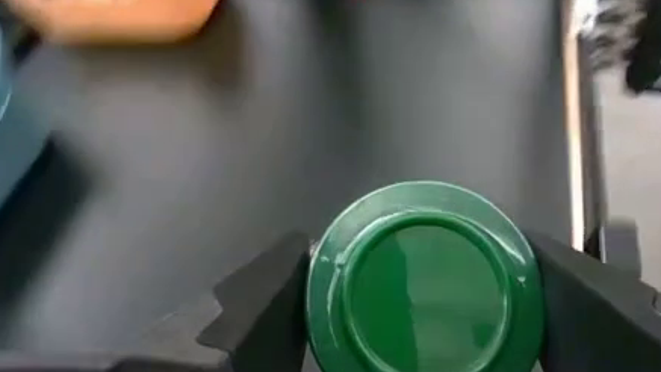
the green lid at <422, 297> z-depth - 4 in
